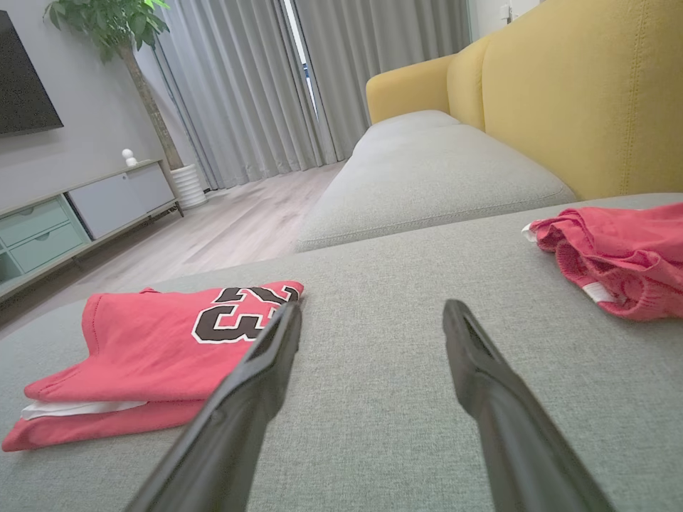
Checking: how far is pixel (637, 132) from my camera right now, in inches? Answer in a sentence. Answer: Looking through the camera, pixel (637, 132) is about 19.5 in away.
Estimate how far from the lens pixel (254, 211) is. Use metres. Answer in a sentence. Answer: The estimated depth of pixel (254, 211) from the camera is 2.621 m.
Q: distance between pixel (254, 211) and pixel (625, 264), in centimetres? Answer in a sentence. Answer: The vector from pixel (254, 211) to pixel (625, 264) has a length of 256.7 cm.
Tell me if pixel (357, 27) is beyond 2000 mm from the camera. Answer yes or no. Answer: Yes
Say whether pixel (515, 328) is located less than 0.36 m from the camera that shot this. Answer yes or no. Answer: Yes
